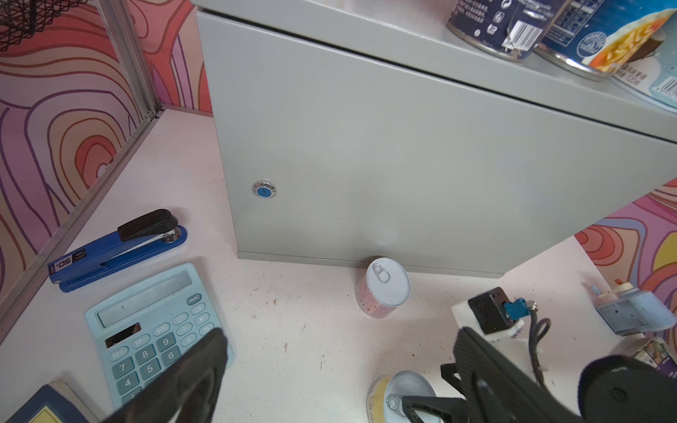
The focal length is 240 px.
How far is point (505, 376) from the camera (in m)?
0.07
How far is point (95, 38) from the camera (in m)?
0.43
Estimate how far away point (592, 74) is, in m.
0.22
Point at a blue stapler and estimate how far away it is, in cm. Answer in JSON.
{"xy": [149, 235], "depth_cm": 34.2}
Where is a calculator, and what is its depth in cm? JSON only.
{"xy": [149, 322], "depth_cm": 29.9}
